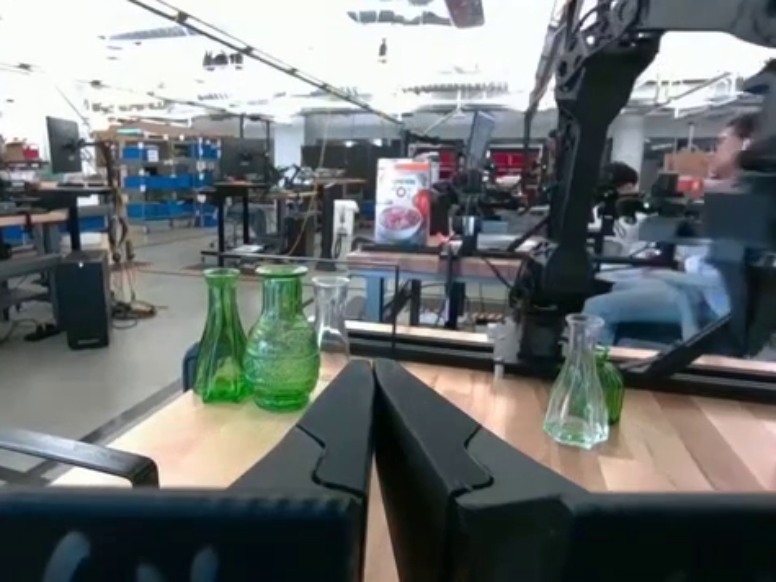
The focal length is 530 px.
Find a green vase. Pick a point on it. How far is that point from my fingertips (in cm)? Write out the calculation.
Where the fingertips would meet: pixel (377, 385), depth ≈ 11.0 cm
Green vase: pixel (283, 358), depth ≈ 50.3 cm
Ahead = object depth - fingertip depth = 50.3 - 11.0 = 39.3 cm
Right of the fingertips ≈ -5.3 cm
Down from the fingertips ≈ 4.3 cm
Distance = √(ahead² + right² + down²) = √(39.3² + (-5.3)² + 4.3²) = 39.9 cm
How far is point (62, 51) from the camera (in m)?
4.865
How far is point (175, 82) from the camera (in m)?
5.129
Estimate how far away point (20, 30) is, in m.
4.641
